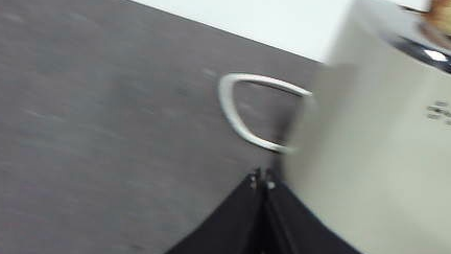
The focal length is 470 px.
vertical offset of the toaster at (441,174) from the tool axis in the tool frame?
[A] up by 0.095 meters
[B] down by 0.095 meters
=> B
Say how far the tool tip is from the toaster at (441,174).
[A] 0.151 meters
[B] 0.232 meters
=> B
